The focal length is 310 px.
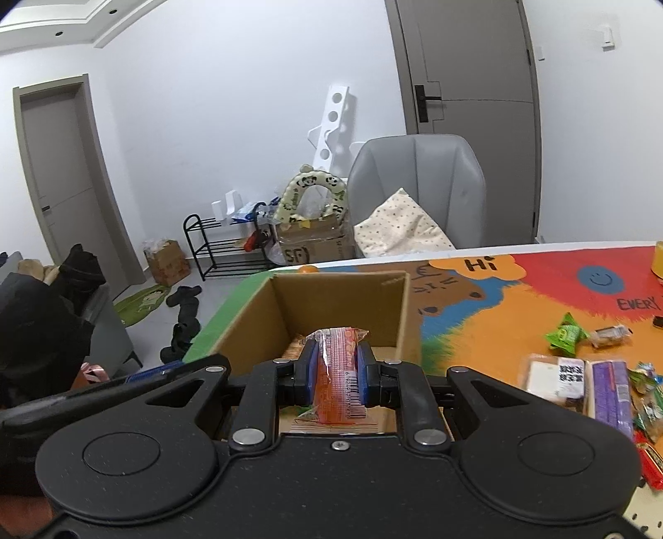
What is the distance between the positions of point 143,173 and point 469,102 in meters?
2.47

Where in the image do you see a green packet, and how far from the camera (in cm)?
(566, 334), 27.5 cm

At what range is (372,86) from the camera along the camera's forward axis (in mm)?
1597

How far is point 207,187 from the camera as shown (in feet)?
6.84

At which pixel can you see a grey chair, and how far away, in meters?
[419, 187], 1.029 meters

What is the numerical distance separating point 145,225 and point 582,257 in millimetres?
2933

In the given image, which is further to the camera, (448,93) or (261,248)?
(261,248)

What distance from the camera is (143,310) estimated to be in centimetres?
201.6

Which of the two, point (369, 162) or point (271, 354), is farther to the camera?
point (369, 162)

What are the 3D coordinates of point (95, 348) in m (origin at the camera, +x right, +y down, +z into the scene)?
(-1.163, 0.352, 1.106)

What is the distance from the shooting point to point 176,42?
153.7cm

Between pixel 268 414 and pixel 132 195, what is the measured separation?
2.91 metres

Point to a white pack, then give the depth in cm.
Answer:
(562,381), 22.3 cm

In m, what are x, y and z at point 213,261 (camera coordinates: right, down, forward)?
(-1.017, -0.105, 2.349)

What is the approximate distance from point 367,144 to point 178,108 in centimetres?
166.1

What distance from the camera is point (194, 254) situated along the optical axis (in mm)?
2185

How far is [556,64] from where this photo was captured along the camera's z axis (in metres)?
1.05

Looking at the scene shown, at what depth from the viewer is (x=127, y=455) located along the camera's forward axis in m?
0.04

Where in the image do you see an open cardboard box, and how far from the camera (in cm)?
(340, 299), 33.7 cm

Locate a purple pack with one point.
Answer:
(611, 392)

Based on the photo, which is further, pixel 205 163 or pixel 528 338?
pixel 205 163

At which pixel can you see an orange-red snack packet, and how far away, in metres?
(338,373), 0.121 metres

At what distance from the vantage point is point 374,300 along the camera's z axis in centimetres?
32.2
